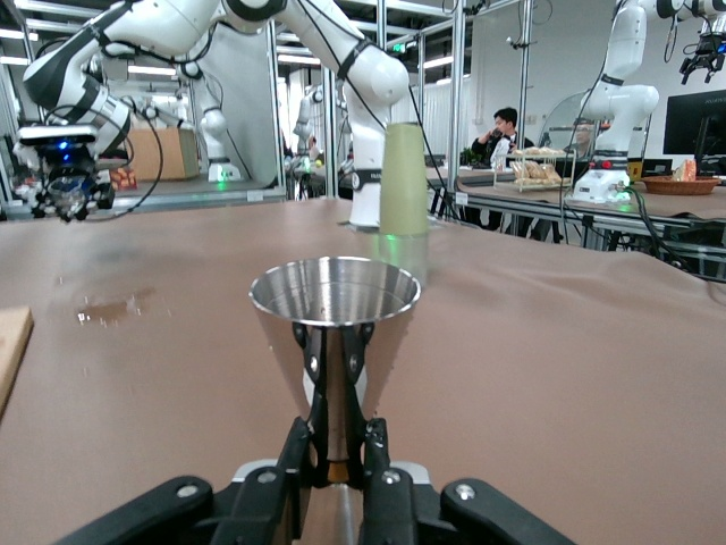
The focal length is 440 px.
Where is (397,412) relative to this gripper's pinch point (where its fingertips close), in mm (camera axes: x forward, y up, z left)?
(189, -47, -35)

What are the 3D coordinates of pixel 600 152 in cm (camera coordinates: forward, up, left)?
(157.1, 44.8, -84.1)

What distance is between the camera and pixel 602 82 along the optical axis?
1532mm

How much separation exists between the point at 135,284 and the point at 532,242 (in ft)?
2.52

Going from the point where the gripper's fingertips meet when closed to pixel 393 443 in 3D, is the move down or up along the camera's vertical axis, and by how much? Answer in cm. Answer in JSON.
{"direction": "down", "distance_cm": 5.7}

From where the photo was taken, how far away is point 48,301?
0.64 metres

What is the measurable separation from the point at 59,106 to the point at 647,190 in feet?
6.86

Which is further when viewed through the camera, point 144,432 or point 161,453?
point 144,432

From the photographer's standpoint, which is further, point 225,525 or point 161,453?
point 161,453

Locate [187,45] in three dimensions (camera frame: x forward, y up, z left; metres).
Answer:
(0.835, 0.443, 0.343)

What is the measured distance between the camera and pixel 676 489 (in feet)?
0.88

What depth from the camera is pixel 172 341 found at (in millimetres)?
495

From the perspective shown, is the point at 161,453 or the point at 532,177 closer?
the point at 161,453

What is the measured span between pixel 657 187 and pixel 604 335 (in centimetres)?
172.0

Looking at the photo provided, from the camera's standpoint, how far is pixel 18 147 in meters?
0.67

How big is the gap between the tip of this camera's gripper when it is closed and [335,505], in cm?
2.4

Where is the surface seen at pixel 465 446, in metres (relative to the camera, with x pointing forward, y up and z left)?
(0.312, -0.120, -0.070)

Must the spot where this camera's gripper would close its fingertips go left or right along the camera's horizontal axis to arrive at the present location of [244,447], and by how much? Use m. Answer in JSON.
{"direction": "left", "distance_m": 0.078}

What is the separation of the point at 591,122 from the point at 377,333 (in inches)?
75.06

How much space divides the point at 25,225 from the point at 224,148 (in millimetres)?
1707

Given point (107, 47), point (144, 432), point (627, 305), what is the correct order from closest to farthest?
point (144, 432) → point (627, 305) → point (107, 47)

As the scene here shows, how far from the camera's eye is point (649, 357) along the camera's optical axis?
43.1 cm

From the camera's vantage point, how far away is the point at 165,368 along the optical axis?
43.2 cm

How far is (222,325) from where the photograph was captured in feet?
1.76

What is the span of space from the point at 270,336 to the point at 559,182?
6.811 ft

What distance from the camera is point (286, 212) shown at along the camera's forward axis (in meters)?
1.45

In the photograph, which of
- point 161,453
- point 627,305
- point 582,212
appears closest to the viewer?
point 161,453
